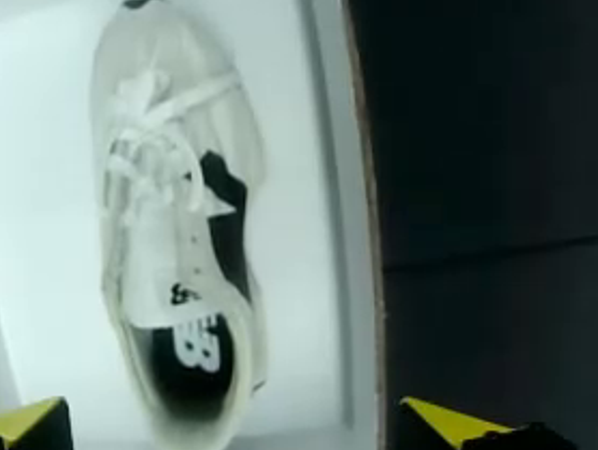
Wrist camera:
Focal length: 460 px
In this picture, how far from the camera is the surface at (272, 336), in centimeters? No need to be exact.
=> 33
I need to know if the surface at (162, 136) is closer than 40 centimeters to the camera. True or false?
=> true
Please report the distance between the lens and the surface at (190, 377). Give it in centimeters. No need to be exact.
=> 29
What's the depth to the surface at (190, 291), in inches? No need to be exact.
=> 9
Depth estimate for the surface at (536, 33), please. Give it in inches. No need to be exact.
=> 13
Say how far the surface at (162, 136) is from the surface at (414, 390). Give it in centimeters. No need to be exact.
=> 28
